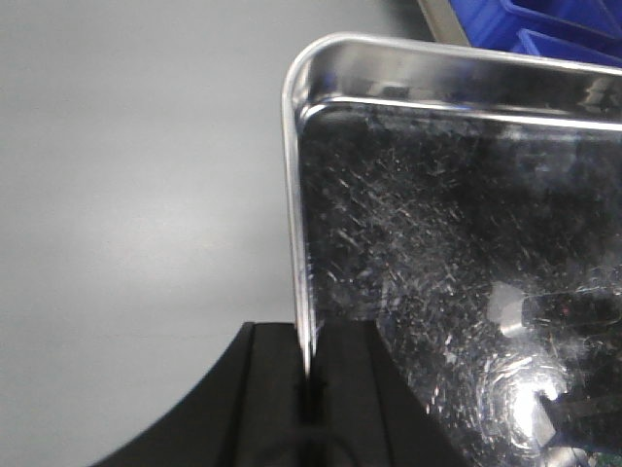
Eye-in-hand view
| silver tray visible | Yes. |
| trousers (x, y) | Trousers not found. |
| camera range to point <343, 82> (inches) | 6.9 |
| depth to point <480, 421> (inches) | 5.5 |
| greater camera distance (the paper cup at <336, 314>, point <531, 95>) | Not in view. |
